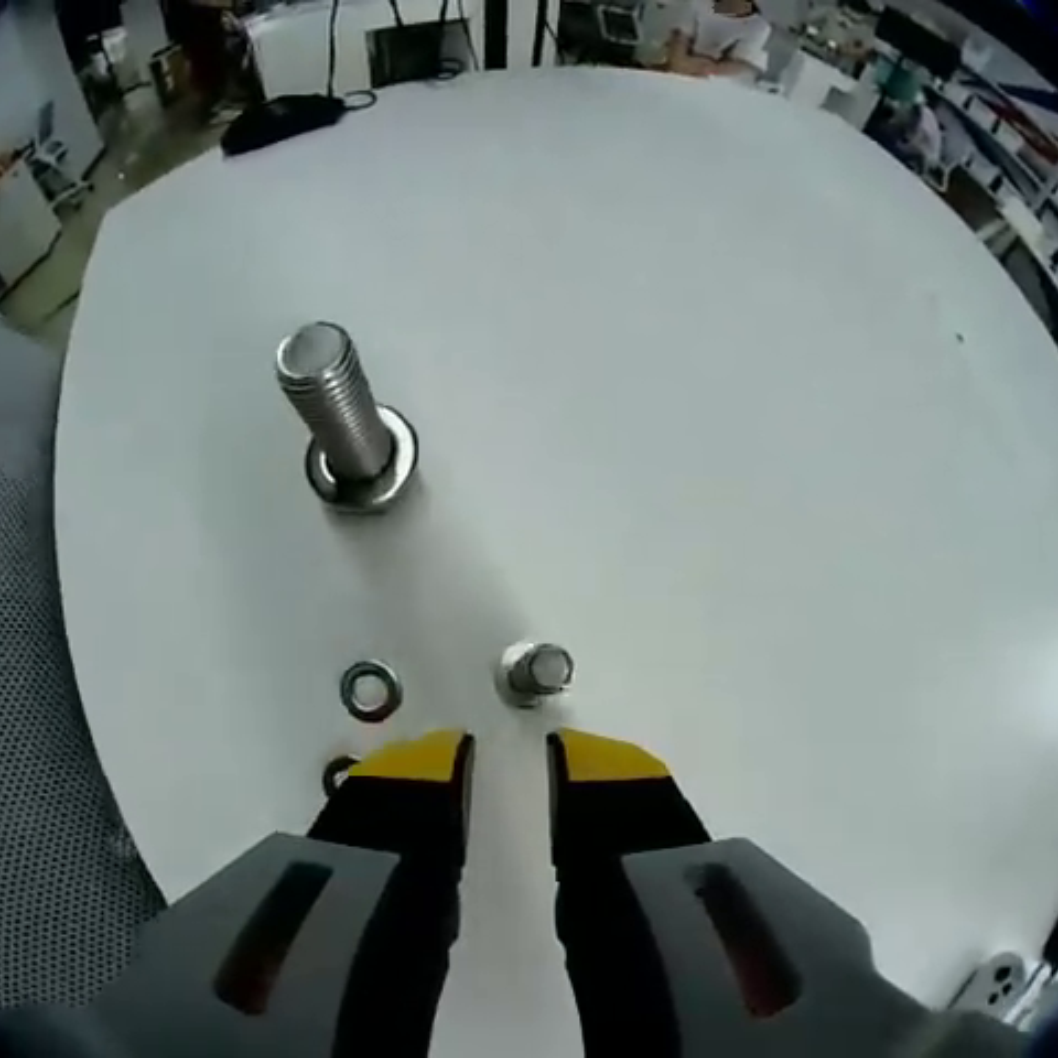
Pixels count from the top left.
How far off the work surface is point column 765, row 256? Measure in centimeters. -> approximately 0.0 centimeters
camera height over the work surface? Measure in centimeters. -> approximately 14.7 centimeters
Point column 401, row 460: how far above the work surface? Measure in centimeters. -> approximately 1.7 centimeters
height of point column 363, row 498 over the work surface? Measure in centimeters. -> approximately 1.7 centimeters
